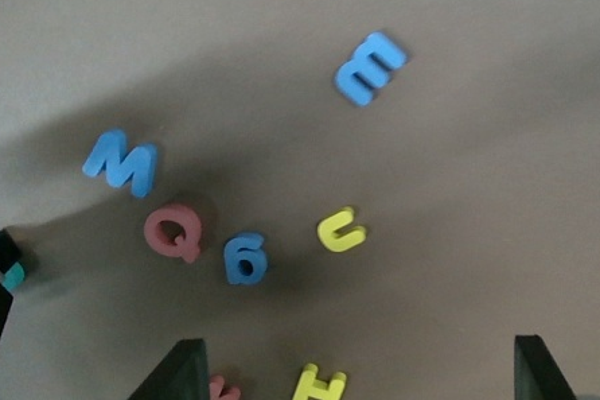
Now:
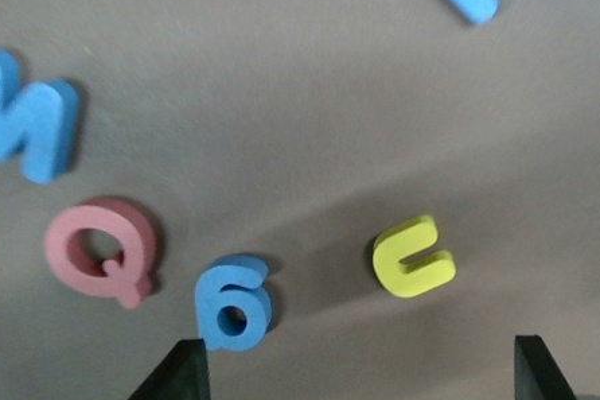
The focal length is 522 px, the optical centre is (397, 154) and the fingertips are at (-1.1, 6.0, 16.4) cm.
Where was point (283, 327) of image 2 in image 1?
[273, 270]
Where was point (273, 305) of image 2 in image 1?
[267, 257]
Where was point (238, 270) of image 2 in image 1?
[246, 239]
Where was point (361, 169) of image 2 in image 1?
[309, 182]
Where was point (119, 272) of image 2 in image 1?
[183, 243]
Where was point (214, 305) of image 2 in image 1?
[235, 259]
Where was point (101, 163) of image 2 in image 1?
[170, 185]
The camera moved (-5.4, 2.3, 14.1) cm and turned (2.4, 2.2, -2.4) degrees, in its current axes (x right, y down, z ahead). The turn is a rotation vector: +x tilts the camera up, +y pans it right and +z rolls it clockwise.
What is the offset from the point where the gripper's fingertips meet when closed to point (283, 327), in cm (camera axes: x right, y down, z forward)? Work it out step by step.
Match in image 1: (273, 270)
Lens distortion: small
Without the rotation = (273, 270) rotated by (-2.4, -2.2, 2.4) degrees = (245, 289)
Shift in x = 245 - 283 = -38 px
Pixels from centre = 245 - 397 = -152 px
Depth = (focal length * move right - pixels from centre * move ahead) / shift = (522 * (-5.4) - (-152) * 14.1) / (-38) = (-2818.8 - (-2143.2)) / (-38) = -675.6 / (-38) = 17.8 cm
Right of the camera = (x - centre x) * depth / focal length = (283 - 397) * 17.8 / 522 = -3.9 cm
Down from the camera = (y - centre y) * depth / focal length = (327 - 154) * 17.8 / 522 = 5.9 cm
Offset = (right, down, depth) - fingertips = (-3.9, 5.9, 17.8) - (-1.1, 6.0, 16.4) = (-2.8, -0.1, 1.4) cm
Would the fingertips close on that exact spot? no
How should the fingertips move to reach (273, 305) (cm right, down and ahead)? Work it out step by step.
Match in image 1: (267, 257)
Lens distortion: small
Without the rotation = (267, 257) rotated by (-2.4, -2.2, 2.4) degrees = (239, 275)
Shift in x = 239 - 273 = -34 px
Pixels from centre = 239 - 397 = -158 px
Depth = (focal length * move right - pixels from centre * move ahead) / shift = (522 * (-5.4) - (-158) * 14.1) / (-34) = (-2818.8 - (-2227.8)) / (-34) = -591 / (-34) = 17.4 cm
Right of the camera = (x - centre x) * depth / focal length = (273 - 397) * 17.4 / 522 = -4.1 cm
Down from the camera = (y - centre y) * depth / focal length = (305 - 154) * 17.4 / 522 = 5.0 cm
Offset = (right, down, depth) - fingertips = (-4.1, 5.0, 17.4) - (-1.1, 6.0, 16.4) = (-3.0, -1.0, 1.0) cm
Would the fingertips close on that exact spot? maybe
